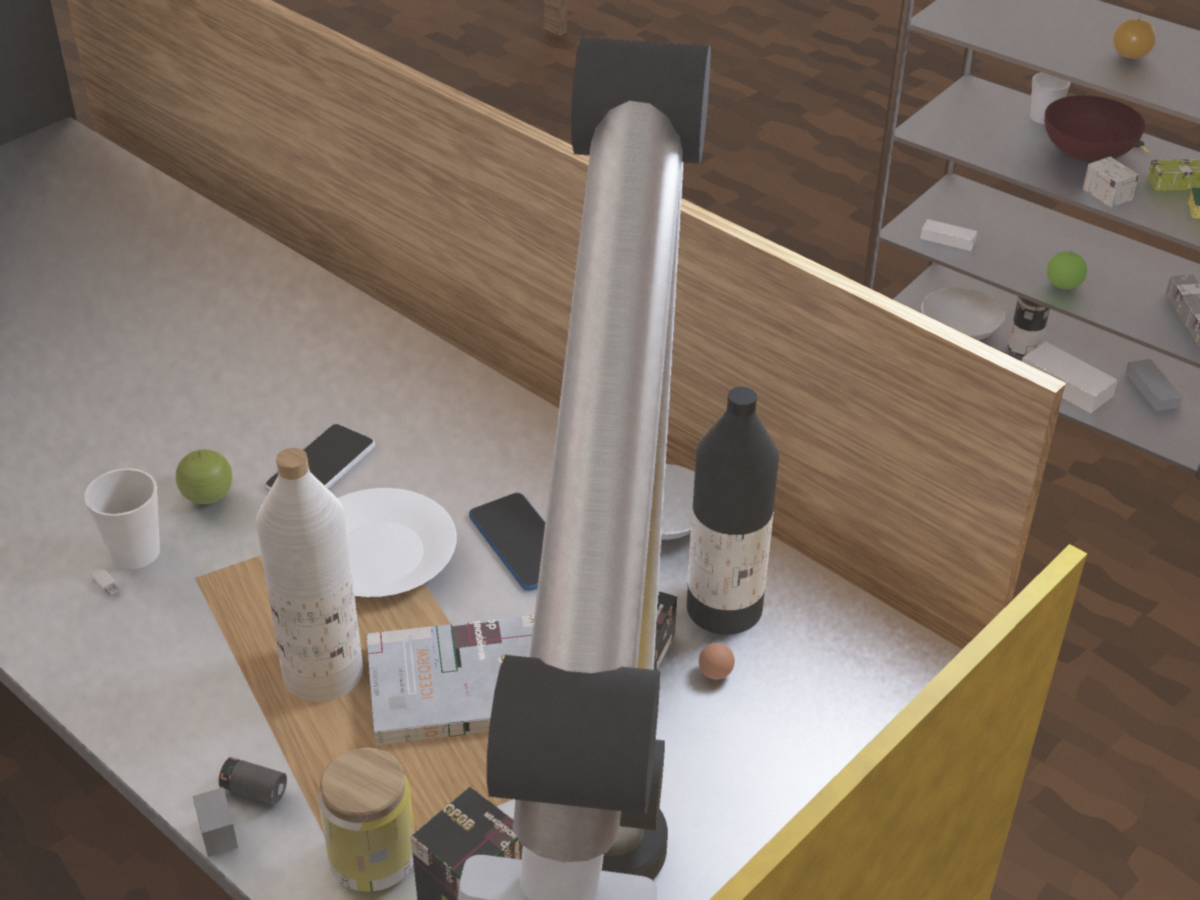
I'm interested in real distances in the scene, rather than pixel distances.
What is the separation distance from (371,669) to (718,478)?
16.99 inches

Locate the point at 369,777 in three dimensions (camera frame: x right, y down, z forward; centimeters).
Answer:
(-21.7, 30.8, 155.0)

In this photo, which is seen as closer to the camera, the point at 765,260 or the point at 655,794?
the point at 655,794

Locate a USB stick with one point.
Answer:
(104,581)

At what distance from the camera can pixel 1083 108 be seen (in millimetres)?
3212

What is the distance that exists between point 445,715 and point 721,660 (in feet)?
0.99

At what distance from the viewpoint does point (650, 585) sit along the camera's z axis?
55.79 inches

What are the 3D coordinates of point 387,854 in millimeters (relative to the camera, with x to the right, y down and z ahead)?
(-202, 384, 1563)

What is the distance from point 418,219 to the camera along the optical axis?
2.27 metres

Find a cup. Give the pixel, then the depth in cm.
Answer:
(126, 516), 186.3 cm

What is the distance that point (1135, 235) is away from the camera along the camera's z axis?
382.1 cm

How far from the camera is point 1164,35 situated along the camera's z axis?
9.957 ft

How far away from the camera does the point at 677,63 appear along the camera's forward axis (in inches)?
45.87

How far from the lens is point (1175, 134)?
13.707ft

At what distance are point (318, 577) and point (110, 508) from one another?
40.2cm

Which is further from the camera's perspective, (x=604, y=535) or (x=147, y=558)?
(x=147, y=558)

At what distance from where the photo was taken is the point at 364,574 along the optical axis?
1922 mm

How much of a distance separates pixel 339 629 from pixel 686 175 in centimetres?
248.1

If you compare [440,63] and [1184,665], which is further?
[440,63]
